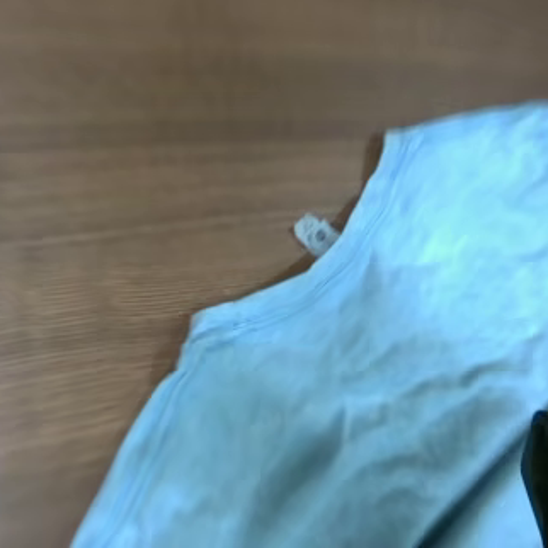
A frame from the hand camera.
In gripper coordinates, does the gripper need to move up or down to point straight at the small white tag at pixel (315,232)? down
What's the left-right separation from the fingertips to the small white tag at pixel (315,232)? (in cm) right 3.2
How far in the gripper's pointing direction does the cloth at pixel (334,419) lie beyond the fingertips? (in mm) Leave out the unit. 160
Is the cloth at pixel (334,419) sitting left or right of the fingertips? right
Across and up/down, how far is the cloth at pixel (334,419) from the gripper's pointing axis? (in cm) right 4.1 / down 14.9
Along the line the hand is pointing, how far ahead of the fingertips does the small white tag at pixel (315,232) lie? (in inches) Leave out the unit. 8.6
